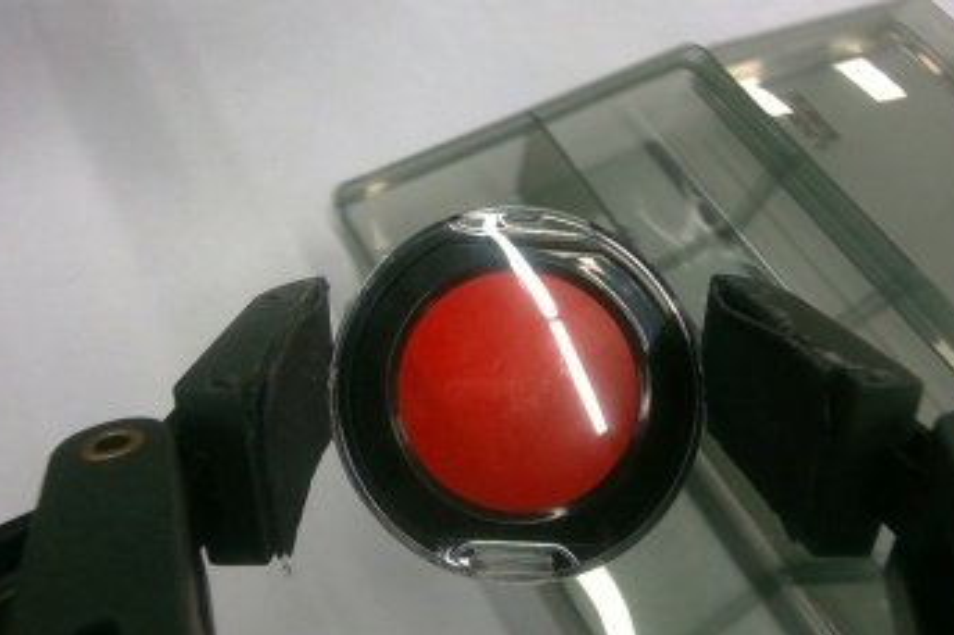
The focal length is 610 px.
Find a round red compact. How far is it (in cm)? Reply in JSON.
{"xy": [517, 384], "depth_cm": 8.6}
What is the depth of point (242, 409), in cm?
6.8
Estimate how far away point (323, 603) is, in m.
0.157
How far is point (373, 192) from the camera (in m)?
0.213
